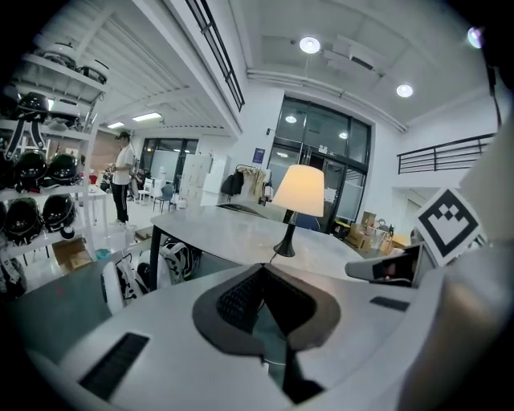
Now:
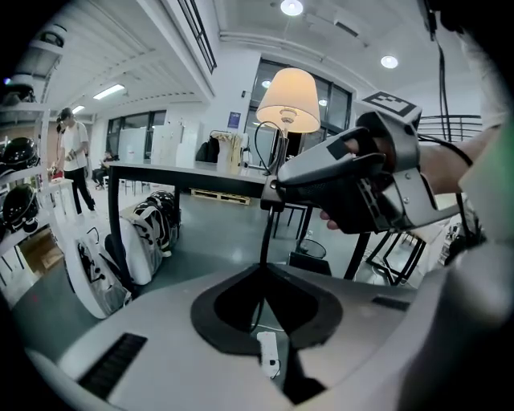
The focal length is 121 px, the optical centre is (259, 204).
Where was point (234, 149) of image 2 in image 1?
[257, 183]
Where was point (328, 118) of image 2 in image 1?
[348, 152]
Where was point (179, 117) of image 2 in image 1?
[209, 149]
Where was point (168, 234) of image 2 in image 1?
[191, 266]
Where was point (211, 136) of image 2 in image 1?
[237, 170]
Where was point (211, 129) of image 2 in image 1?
[237, 163]
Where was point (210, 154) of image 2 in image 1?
[235, 185]
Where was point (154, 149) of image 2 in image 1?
[185, 174]
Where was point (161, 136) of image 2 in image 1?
[192, 164]
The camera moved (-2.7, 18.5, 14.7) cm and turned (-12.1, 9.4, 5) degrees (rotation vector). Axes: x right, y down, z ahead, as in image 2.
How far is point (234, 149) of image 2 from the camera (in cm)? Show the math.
Same point in image 1: (257, 183)
Lens distortion: small
Without the rotation = (257, 183) rotated by (12.1, -9.4, -5) degrees = (233, 156)
Shift in y = 156 − 149 = 7 px, too small to triangulate
Estimated depth ≈ 291.3 cm
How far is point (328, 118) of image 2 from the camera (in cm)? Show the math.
Same point in image 1: (348, 152)
Lens distortion: too large to triangulate
Estimated depth ≈ 335.1 cm
